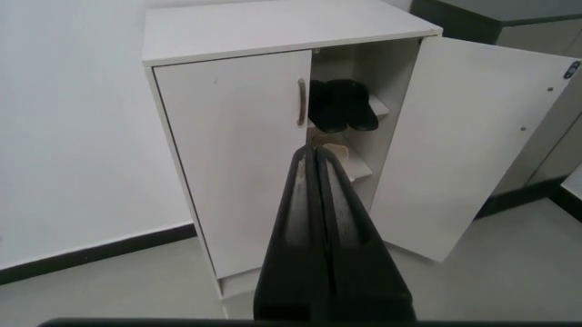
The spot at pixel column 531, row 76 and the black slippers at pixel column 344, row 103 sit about 13.8 inches from each other.
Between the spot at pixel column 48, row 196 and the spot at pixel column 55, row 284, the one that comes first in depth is the spot at pixel column 48, row 196.
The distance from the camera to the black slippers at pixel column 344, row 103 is 27.9 inches.
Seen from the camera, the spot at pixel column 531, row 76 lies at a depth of 20.0 inches.
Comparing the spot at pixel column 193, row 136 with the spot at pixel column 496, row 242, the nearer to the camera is the spot at pixel column 193, row 136.
